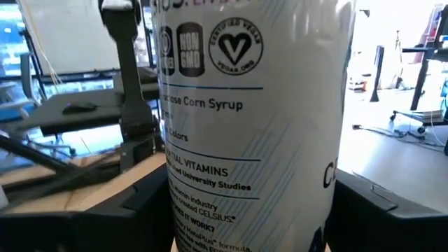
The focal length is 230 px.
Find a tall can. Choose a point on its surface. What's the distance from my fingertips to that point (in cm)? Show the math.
Where the fingertips would meet: pixel (250, 164), depth ≈ 10.9 cm
Tall can: pixel (253, 54), depth ≈ 5.0 cm
Ahead = object depth - fingertip depth = 5.0 - 10.9 = -5.9 cm
Right of the fingertips ≈ -0.5 cm
Down from the fingertips ≈ -3.4 cm
Total distance = sqrt(ahead^2 + right^2 + down^2) = sqrt((-5.9)^2 + (-0.5)^2 + (-3.4)^2) = 6.8 cm
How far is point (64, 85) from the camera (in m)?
2.693
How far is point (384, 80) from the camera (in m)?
4.085
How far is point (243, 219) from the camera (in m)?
0.060
